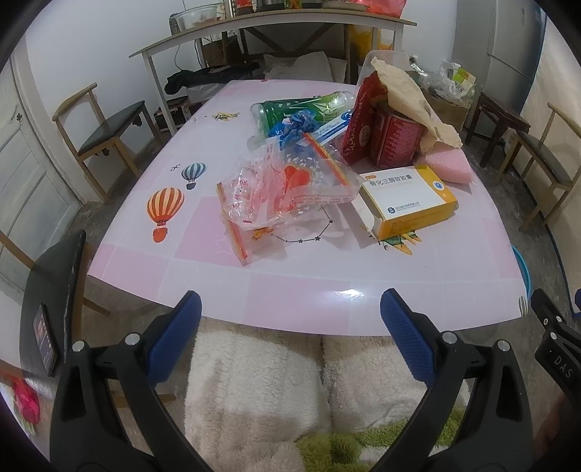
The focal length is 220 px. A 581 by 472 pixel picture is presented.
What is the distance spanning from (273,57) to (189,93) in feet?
1.921

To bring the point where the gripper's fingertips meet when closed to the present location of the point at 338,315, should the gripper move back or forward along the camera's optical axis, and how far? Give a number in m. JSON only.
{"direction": "forward", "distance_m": 0.050}

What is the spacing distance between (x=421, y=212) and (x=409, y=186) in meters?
0.036

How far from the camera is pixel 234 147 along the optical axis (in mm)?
347

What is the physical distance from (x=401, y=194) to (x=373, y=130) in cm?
10.3

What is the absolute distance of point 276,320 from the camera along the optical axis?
7.15 inches

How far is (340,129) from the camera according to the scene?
266 millimetres

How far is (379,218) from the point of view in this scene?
0.660ft

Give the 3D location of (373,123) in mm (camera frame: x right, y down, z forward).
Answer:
(109, -143, 257)

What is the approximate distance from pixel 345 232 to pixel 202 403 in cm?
23.2

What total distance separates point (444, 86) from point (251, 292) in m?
1.691

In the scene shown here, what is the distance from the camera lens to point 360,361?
185 millimetres

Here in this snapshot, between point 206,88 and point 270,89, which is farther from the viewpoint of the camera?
point 206,88

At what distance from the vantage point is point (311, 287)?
0.198 meters

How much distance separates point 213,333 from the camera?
20.0cm

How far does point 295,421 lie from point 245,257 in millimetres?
178

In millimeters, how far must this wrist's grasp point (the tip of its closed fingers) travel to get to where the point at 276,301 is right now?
69

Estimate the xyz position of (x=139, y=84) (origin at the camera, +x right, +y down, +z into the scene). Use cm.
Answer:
(-106.9, -103.1, 103.7)

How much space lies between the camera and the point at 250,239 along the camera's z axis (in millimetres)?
234

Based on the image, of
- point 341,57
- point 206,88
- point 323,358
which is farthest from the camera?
point 341,57

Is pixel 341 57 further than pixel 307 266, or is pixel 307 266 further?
pixel 341 57

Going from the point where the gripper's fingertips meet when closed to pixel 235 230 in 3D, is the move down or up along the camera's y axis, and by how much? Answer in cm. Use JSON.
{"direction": "up", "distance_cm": 3.6}

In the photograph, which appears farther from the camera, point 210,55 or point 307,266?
point 210,55

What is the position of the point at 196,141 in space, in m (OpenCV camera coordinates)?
(-0.179, -0.171, 0.374)

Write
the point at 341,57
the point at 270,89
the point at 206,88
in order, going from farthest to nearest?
the point at 341,57
the point at 206,88
the point at 270,89

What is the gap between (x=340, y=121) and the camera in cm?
28.2

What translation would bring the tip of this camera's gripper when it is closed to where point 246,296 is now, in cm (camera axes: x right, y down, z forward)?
(-4.1, 2.5, 6.6)
